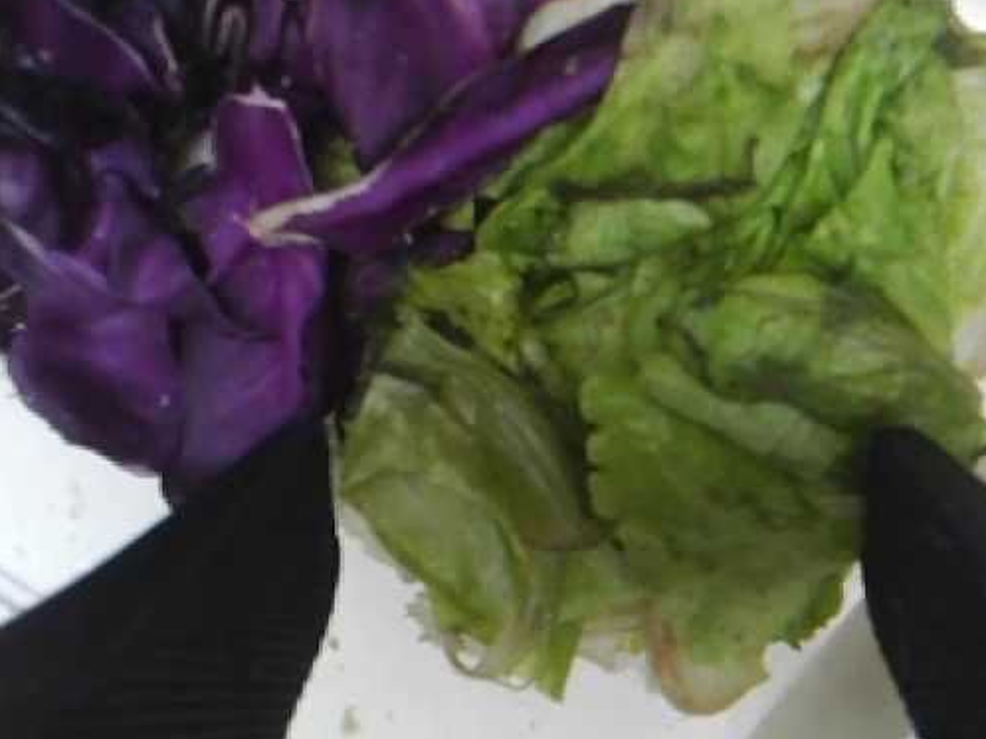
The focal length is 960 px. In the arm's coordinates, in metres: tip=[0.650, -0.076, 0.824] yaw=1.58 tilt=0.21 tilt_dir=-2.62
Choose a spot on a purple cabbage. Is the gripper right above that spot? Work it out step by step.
Purple cabbage: pixel (185, 88)
Where the gripper would land: (603, 494)
Error right in the image: about -0.058 m
Error up in the image: about 0.049 m
Image right, in the arm's axes = (cos(yaw), sin(yaw)) = (cos(1.58), sin(1.58)) = (-0.009, 1.000)
Image up, in the arm's axes = (-sin(yaw), cos(yaw)) = (-1.000, -0.009)
Move = error right * image right + error up * image up = -0.058 * (-0.009, 1.000) + 0.049 * (-1.000, -0.009) = (-0.048, -0.058) m
Goal = tip + move = (0.650, -0.076) + (-0.048, -0.058) = (0.602, -0.134) m
Distance to move = sqrt((-0.048)^2 + (-0.058)^2) = 0.075 m
Lined up (within 0.02 m)? 0.075 >= 0.02, so no
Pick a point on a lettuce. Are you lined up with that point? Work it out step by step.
Lettuce: pixel (755, 325)
Where the gripper would land: (603, 494)
Error right in the image: about 0.017 m
Error up in the image: about 0.023 m
Image right, in the arm's axes = (cos(yaw), sin(yaw)) = (cos(1.58), sin(1.58)) = (-0.009, 1.000)
Image up, in the arm's axes = (-sin(yaw), cos(yaw)) = (-1.000, -0.009)
Move = error right * image right + error up * image up = 0.017 * (-0.009, 1.000) + 0.023 * (-1.000, -0.009) = (-0.023, 0.017) m
Goal = tip + move = (0.650, -0.076) + (-0.023, 0.017) = (0.627, -0.059) m
Distance to move = sqrt((-0.023)^2 + 0.017^2) = 0.029 m
Lined up (within 0.02 m)? 0.029 >= 0.02, so no
